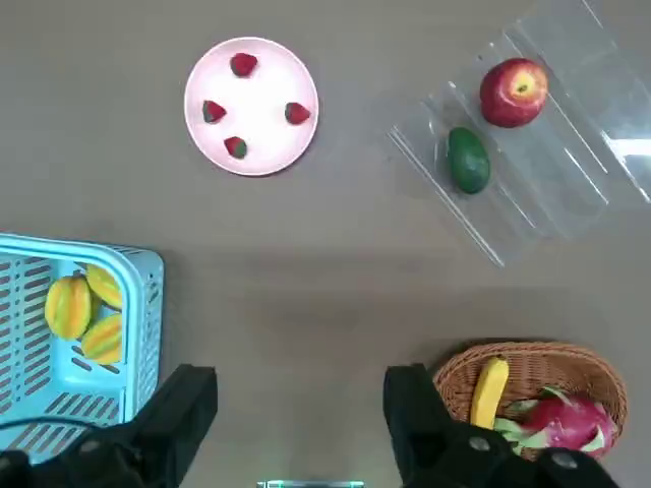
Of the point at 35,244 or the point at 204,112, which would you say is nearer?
the point at 35,244

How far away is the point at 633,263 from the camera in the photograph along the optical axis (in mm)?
669

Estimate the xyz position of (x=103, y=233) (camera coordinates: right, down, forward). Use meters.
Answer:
(-0.365, -0.024, 0.632)

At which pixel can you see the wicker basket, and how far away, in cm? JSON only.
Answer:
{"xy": [530, 392], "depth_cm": 69.0}

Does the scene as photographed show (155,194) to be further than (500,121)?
Yes

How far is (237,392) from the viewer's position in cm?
68.8

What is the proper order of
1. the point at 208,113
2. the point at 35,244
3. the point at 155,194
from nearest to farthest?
the point at 35,244 → the point at 208,113 → the point at 155,194

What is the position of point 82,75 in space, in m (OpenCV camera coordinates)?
(-0.372, -0.261, 0.590)

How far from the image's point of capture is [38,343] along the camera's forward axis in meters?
0.606

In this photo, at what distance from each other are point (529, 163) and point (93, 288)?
28.09 inches

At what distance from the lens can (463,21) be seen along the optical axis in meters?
0.593

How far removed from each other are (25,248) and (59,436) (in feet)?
0.966

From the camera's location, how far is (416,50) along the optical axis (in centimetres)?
59.9

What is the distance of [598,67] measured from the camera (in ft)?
2.005

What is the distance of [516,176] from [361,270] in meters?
0.295

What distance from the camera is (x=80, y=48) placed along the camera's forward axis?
1.914ft

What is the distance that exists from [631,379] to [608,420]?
0.141 meters

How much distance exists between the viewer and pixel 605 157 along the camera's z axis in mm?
636
